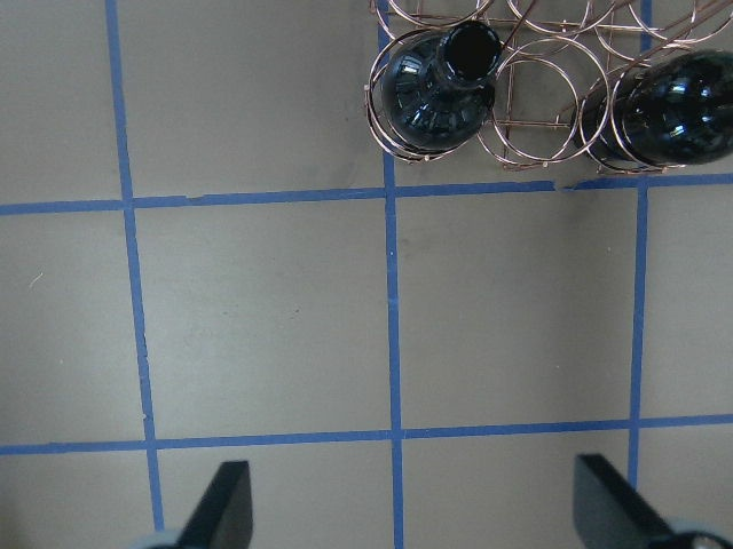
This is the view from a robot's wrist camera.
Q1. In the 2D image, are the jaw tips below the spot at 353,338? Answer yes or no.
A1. Yes.

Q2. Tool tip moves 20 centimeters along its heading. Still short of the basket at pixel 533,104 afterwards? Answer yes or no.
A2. Yes.

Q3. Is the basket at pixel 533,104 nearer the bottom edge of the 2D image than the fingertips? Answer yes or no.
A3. No.

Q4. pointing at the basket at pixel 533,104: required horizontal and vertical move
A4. Right 13.6 centimeters; up 18.3 centimeters.

